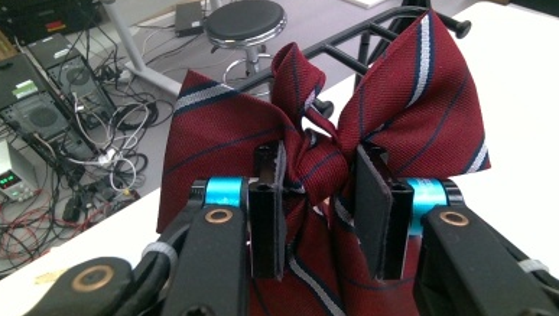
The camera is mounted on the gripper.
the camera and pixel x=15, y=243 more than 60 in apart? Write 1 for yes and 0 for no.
0

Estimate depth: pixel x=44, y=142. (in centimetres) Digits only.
118.8

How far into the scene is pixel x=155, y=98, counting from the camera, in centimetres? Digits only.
158.5

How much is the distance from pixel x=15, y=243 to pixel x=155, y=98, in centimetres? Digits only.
81.6

